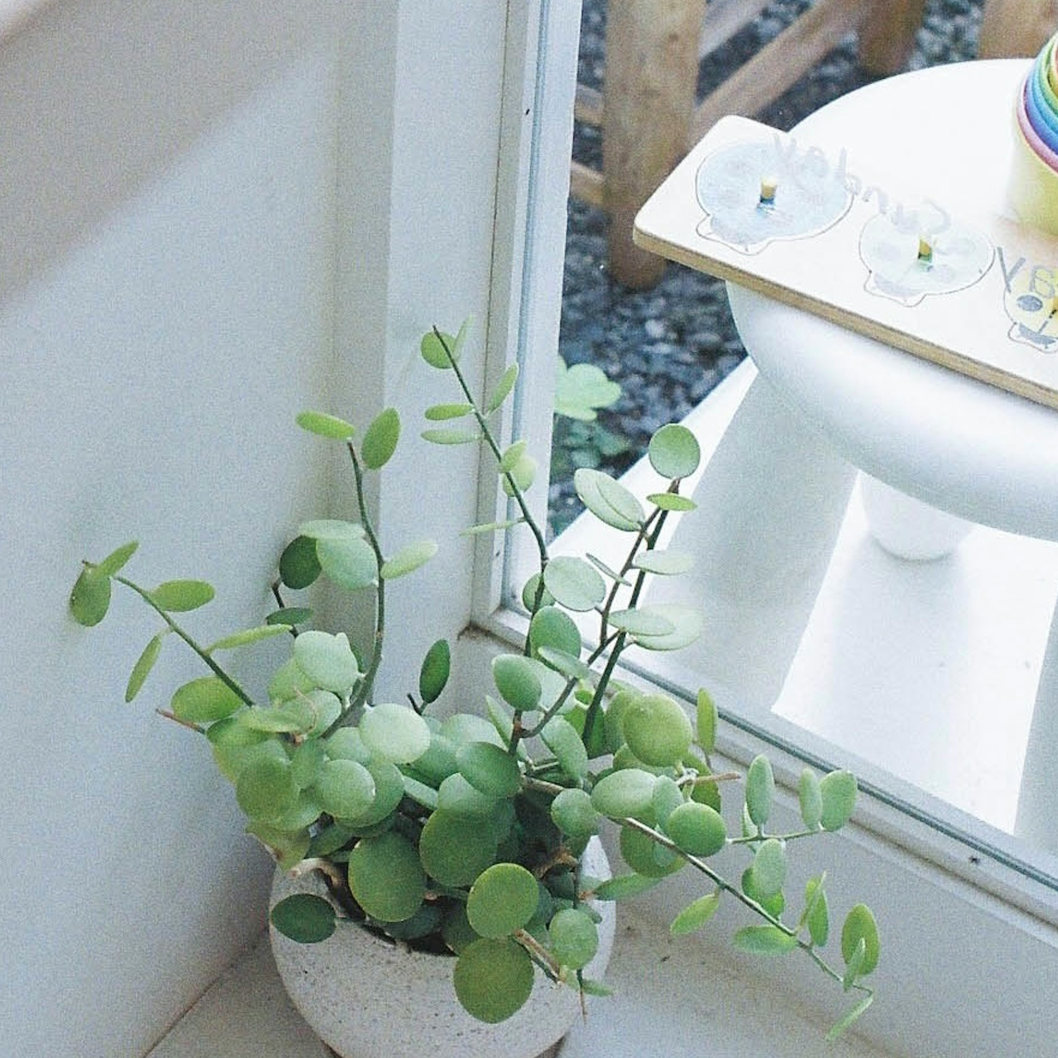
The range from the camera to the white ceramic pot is 5 feet.
